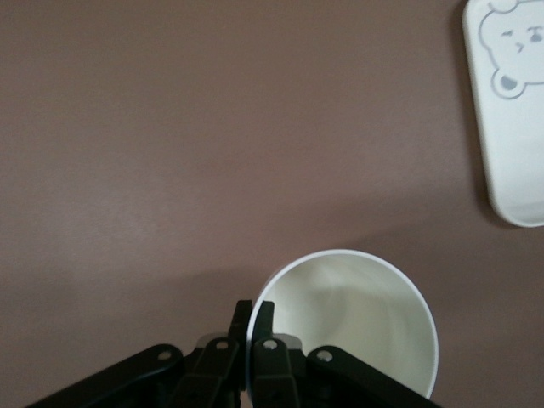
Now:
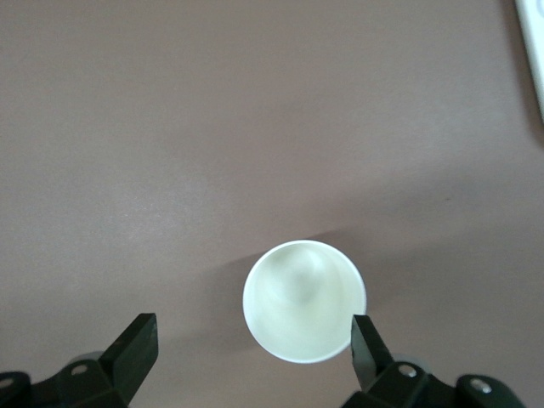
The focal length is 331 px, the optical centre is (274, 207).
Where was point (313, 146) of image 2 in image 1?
[263, 201]
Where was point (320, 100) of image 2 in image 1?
[274, 157]
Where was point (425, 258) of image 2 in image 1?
hidden
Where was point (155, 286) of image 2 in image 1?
[96, 326]
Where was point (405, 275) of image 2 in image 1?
hidden
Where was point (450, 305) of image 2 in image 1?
hidden
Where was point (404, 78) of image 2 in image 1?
[358, 141]
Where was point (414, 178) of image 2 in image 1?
[360, 241]
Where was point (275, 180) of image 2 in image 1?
[223, 232]
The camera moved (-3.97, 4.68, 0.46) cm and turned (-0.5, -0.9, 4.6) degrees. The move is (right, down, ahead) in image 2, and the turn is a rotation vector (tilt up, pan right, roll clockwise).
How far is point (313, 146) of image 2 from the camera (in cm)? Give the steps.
Match in image 1: (263, 201)
Lens distortion: small
Corrected for the turn = (263, 201) rotated by (0.5, 0.9, -4.6) degrees = (268, 199)
Shift in y = 199 − 146 = 53 px
Pixels from centre = 199 − 207 = -8 px
Depth = (focal length × move down − pixels from centre × move ahead) / shift = (331 × 4.68 − (-8) × 0.46) / 53 = (1549.08 − (-3.68)) / 53 = 1552.76 / 53 = 29.3 cm
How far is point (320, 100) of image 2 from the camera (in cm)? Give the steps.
Match in image 1: (274, 157)
Lens distortion: small
Corrected for the turn = (274, 157) rotated by (0.5, 0.9, -4.6) degrees = (275, 154)
Shift in y = 154 − 100 = 54 px
Pixels from centre = 154 − 207 = -53 px
Depth = (focal length × move down − pixels from centre × move ahead) / shift = (331 × 4.68 − (-53) × 0.46) / 54 = (1549.08 − (-24.38)) / 54 = 1573.46 / 54 = 29.1 cm
